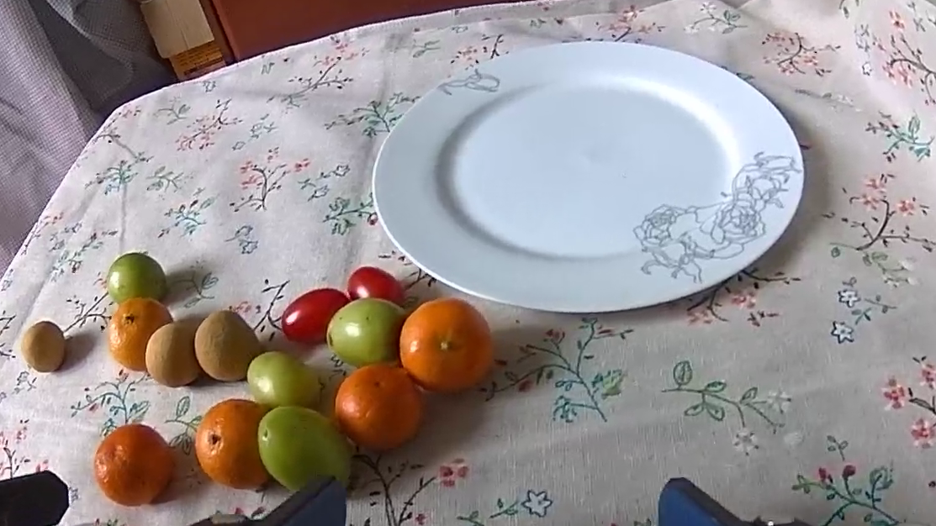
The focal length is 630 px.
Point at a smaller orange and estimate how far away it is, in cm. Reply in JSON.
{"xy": [380, 410], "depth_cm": 20.3}
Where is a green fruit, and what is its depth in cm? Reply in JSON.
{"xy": [300, 444], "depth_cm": 19.1}
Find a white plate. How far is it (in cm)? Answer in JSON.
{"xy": [590, 175], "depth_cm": 28.6}
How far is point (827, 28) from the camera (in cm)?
33.3
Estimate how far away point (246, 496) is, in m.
0.21
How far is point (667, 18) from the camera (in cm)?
37.4
